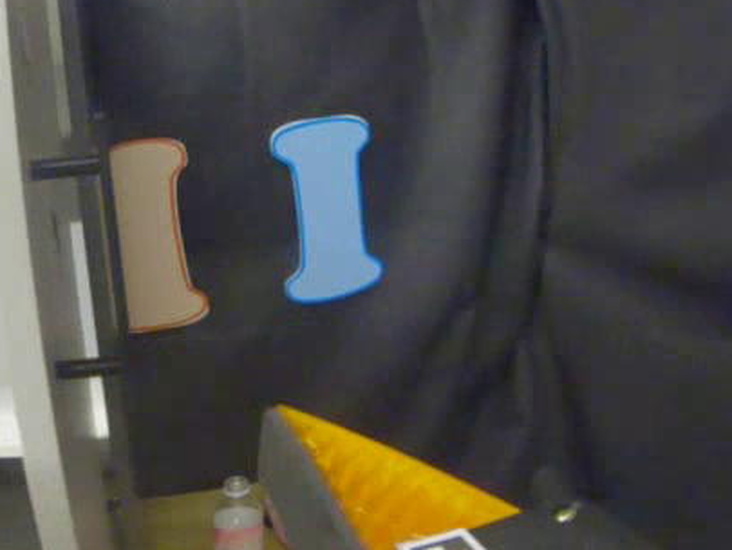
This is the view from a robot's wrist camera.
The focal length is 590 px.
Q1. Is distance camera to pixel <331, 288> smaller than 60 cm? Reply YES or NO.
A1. NO

